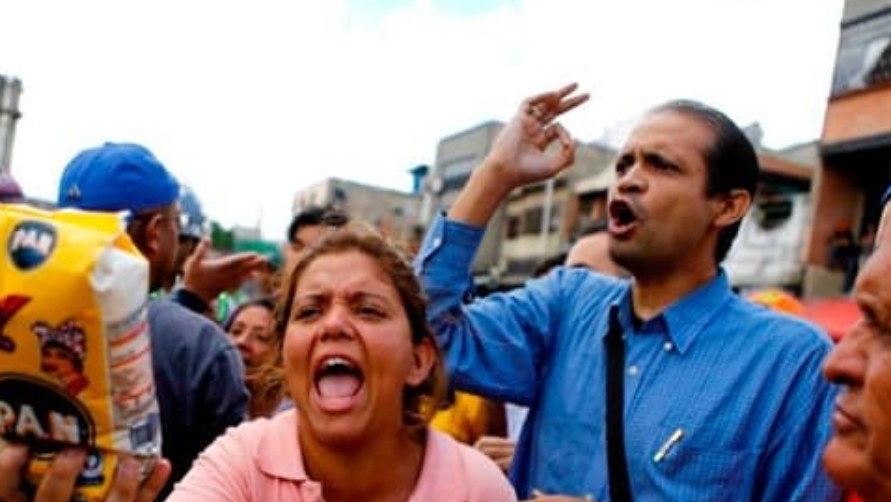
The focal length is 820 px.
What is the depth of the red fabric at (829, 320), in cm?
486.3
